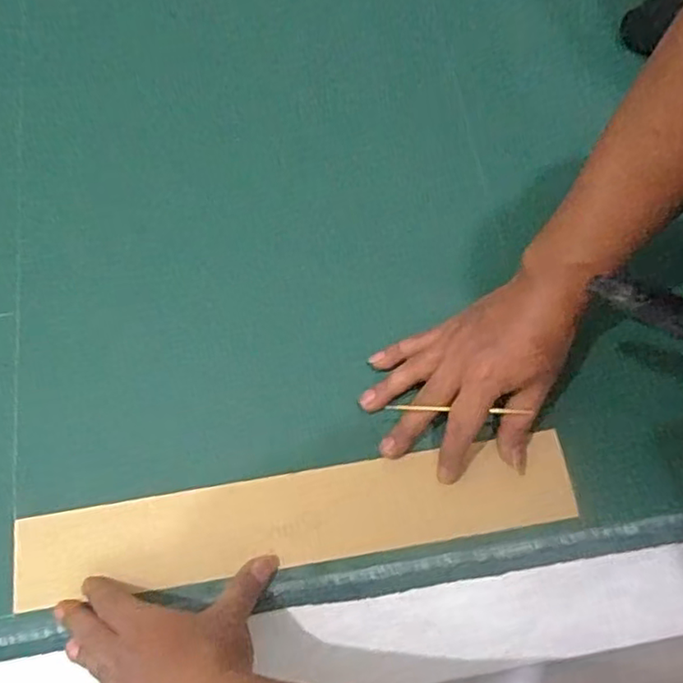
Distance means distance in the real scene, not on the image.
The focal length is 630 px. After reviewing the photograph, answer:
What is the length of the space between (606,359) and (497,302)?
4.07 inches

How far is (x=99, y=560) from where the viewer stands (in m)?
0.47

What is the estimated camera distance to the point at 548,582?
17.85 inches

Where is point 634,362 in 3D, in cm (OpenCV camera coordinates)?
(22.1, 1.5, 48.2)

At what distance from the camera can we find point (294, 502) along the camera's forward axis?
472mm

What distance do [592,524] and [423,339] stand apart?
18.1cm

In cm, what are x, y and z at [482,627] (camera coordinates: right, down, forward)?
(9.8, 19.9, 44.5)

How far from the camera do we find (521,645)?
0.44 meters

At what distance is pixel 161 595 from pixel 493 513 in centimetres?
24.8

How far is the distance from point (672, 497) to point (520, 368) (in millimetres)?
158

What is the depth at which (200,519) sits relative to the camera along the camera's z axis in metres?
0.47

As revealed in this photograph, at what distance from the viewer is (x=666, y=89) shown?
350 millimetres

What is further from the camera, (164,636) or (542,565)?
(542,565)

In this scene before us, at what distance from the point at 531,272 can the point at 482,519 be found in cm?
18.2

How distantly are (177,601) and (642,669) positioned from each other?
1.059 ft

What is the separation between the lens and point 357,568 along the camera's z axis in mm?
457

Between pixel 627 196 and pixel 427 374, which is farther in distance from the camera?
pixel 427 374

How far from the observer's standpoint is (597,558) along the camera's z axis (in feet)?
1.50

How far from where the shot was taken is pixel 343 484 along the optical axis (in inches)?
18.75

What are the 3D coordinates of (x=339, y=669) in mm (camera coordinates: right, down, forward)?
(-1, 227, 442)
